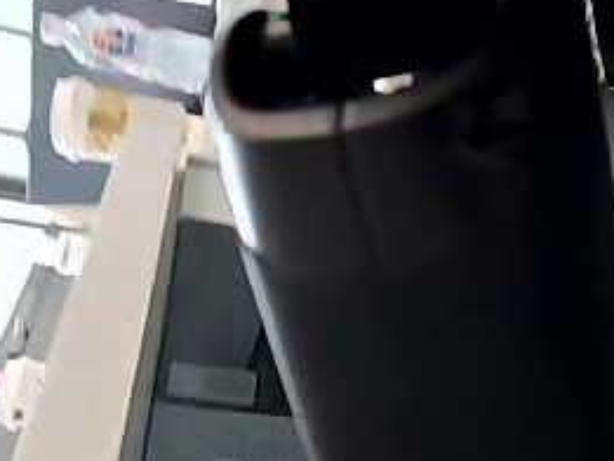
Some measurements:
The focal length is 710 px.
**Looking at this photo, what's the depth of the spot at (570, 393)?**
Roughly 0.050 m

**Compute the depth of the spot at (238, 29) in camera coordinates.**
Roughly 0.054 m

**So how far away from us is the spot at (290, 135) in this picture?**
Roughly 0.048 m

**What is the distance between the camera and the spot at (222, 95)?**
Roughly 0.051 m

**Could you tell me how far apart the spot at (222, 95) and the spot at (466, 208) really are?**
Roughly 0.018 m

**Say how far the spot at (238, 29) is from the spot at (570, 393).**
Roughly 0.036 m

**In this picture, how far from the camera is the spot at (264, 24)?**
Roughly 0.054 m

**Compute the depth of the spot at (466, 208) in camera coordinates.**
Roughly 0.047 m

